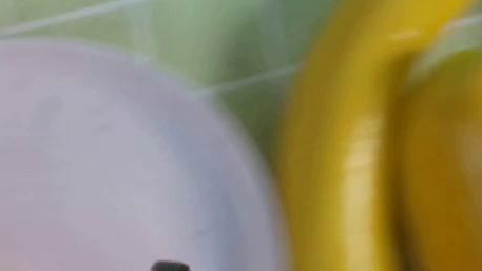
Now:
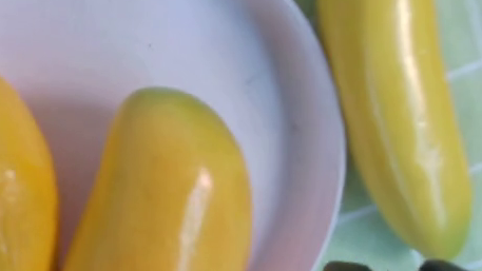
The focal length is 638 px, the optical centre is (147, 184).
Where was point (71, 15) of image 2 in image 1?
out of view
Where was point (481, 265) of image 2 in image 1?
out of view
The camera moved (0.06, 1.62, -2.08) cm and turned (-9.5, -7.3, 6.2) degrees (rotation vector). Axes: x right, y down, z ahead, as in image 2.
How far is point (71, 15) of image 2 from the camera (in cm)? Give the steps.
In image 1: out of view, so can't triangulate
Estimated depth ≈ 25.4 cm
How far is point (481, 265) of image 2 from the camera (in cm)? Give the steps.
In image 1: out of view, so can't triangulate
Estimated depth ≈ 28.3 cm
